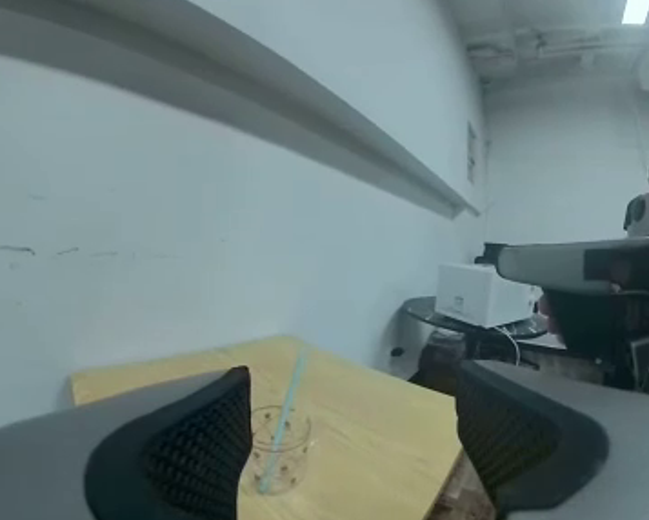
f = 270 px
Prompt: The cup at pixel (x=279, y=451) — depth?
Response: Around 291 millimetres

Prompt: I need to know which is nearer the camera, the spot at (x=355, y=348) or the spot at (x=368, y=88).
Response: The spot at (x=368, y=88)

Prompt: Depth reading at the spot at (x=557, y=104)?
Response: Around 2054 millimetres

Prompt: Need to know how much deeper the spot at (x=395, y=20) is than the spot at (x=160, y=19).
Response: Around 534 millimetres

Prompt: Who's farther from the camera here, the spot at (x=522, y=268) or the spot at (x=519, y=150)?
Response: The spot at (x=519, y=150)

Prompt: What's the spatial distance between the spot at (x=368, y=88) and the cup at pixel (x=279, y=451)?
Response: Around 998 millimetres

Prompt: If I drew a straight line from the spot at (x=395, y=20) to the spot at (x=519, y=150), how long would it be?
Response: Around 2278 millimetres

